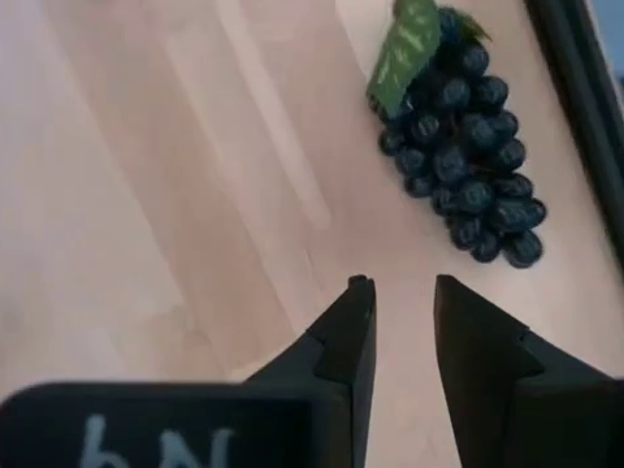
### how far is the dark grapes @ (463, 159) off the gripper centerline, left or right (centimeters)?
4.1 to the right

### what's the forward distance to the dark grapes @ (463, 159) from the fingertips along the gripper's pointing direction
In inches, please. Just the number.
4.1

